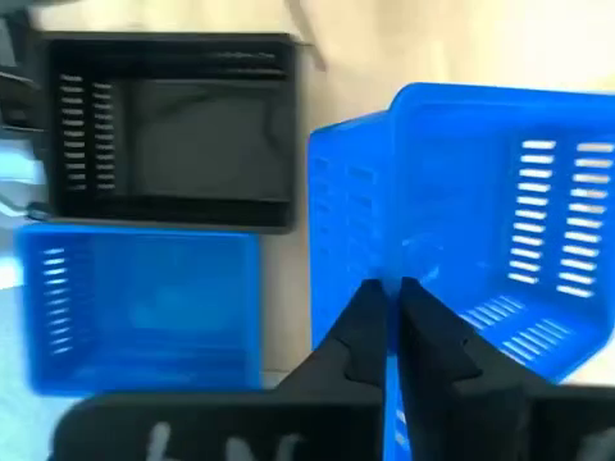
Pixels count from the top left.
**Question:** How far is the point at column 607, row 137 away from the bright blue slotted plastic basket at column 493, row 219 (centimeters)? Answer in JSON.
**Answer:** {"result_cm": 6.3}

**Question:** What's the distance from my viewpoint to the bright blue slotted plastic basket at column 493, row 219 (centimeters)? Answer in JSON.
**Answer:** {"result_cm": 21.0}

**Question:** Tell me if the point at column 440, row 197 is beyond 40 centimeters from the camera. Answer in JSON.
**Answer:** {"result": false}

